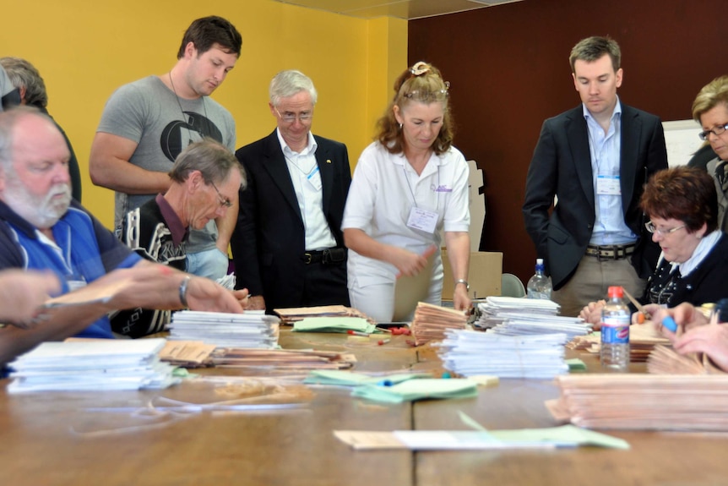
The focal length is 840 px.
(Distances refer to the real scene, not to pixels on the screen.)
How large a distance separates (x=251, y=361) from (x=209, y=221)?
146 cm

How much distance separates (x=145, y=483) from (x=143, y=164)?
8.70ft

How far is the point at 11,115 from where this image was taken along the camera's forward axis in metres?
2.24

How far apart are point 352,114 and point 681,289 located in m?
5.07

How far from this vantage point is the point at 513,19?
7172 millimetres

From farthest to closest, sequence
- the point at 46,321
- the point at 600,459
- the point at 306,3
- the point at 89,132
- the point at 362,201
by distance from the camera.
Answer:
the point at 306,3
the point at 89,132
the point at 362,201
the point at 46,321
the point at 600,459

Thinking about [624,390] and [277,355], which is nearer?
[624,390]

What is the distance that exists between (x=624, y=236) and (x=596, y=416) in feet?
8.41

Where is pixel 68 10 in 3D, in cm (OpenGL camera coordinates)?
(-204, 161, -579)

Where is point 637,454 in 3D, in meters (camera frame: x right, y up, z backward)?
(0.44, -0.34, -1.35)

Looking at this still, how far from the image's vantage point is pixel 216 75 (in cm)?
379

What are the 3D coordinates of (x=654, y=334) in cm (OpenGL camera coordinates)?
(86, -27, -247)

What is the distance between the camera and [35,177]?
88.3 inches

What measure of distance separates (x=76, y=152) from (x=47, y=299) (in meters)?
4.30

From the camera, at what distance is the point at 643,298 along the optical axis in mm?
3799

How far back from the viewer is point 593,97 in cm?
390

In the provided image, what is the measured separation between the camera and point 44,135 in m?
2.25

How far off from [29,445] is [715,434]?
1.19 metres

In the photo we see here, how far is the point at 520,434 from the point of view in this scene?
1435 millimetres

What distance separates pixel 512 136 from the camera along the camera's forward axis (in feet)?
23.7

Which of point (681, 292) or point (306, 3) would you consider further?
point (306, 3)

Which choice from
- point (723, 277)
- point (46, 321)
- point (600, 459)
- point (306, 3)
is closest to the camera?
point (600, 459)

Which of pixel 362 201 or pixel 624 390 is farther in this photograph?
pixel 362 201
